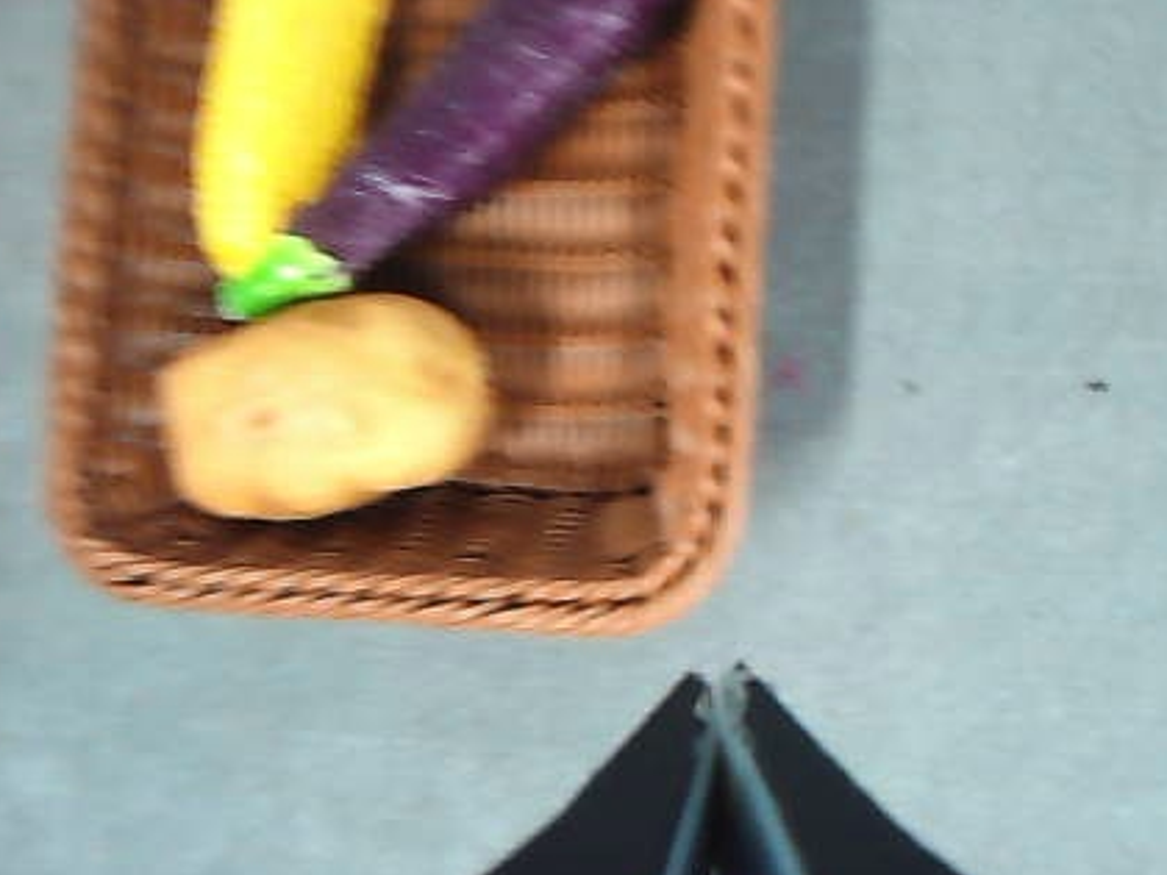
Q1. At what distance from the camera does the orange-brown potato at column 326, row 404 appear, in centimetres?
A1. 32.3 cm

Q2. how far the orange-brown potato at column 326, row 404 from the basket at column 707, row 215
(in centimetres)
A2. 10.9 cm

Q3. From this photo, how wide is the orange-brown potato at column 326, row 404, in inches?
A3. 2.2 in

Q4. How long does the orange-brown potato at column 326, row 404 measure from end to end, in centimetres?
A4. 9.1 cm

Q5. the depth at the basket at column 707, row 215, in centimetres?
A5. 32.3 cm

